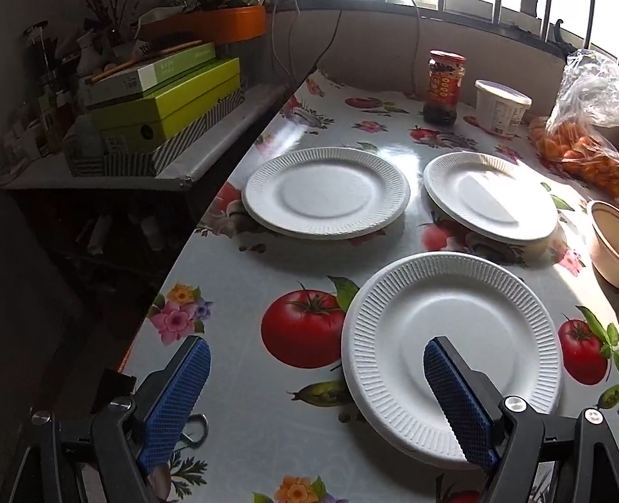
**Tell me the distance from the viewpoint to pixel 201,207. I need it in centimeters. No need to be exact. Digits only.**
45

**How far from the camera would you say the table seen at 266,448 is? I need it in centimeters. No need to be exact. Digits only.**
16

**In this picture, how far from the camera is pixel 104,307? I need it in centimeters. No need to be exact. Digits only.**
83

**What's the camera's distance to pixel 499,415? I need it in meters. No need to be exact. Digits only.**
0.06

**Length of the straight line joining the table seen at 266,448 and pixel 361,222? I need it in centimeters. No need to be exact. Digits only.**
21

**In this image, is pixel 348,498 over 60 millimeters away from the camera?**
yes

